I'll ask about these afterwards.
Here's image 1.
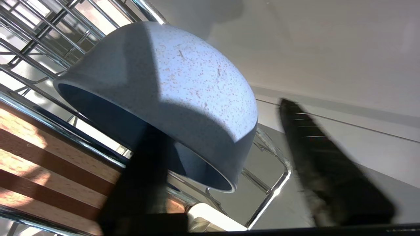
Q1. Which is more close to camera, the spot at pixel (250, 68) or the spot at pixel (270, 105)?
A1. The spot at pixel (250, 68).

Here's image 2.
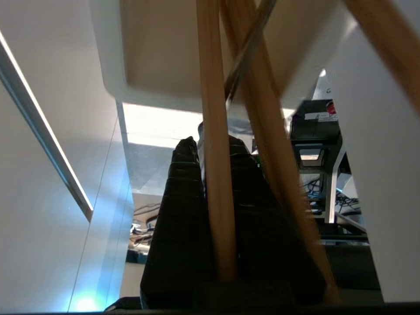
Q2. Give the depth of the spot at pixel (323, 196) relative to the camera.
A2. Roughly 867 millimeters.

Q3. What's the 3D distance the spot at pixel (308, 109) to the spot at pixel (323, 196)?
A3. Roughly 355 millimeters.

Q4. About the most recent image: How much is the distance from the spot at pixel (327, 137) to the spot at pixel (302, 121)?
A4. Roughly 98 millimeters.

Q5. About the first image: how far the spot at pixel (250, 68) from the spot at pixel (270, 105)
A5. Roughly 101 millimeters.

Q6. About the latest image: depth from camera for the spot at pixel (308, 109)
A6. Roughly 613 millimeters.

